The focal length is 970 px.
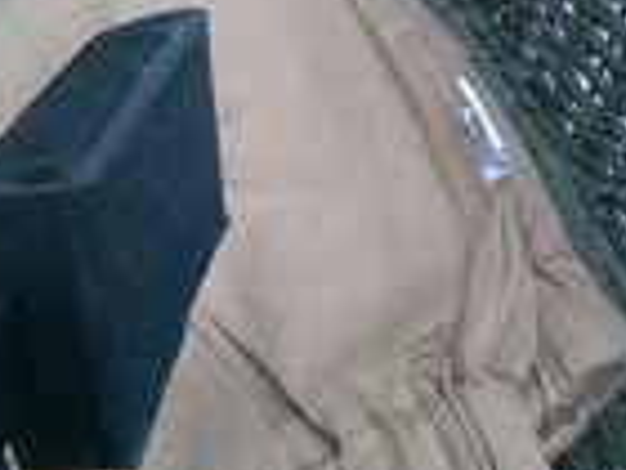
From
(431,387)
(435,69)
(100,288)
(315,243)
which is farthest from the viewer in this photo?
(435,69)

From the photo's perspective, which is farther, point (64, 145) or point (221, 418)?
point (221, 418)

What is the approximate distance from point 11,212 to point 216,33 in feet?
0.711

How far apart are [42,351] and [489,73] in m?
0.258

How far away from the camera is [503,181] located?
0.254 meters

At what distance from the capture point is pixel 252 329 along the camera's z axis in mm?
239

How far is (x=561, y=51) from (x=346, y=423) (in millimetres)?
134

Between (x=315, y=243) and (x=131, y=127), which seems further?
(x=315, y=243)

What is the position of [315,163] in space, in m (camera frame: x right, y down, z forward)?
(0.001, -0.020, 0.271)

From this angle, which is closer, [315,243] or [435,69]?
[315,243]

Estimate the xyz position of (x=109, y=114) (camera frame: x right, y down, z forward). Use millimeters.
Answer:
(-18, -11, 89)

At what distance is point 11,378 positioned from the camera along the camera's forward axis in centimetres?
8.3

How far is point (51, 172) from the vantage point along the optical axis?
0.265 feet

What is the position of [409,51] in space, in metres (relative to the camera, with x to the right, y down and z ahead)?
(0.029, -0.054, 0.283)

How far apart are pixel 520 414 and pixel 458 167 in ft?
0.240

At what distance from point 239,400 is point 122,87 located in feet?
0.460

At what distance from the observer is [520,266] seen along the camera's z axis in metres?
0.239

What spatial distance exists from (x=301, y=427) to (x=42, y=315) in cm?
14.6

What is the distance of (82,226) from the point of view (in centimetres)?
8.0

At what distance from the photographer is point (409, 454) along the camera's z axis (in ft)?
0.696

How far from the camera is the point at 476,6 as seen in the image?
0.329 metres

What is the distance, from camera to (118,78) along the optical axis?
0.097 m

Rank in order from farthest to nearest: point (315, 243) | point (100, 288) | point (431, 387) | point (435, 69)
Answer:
point (435, 69)
point (315, 243)
point (431, 387)
point (100, 288)
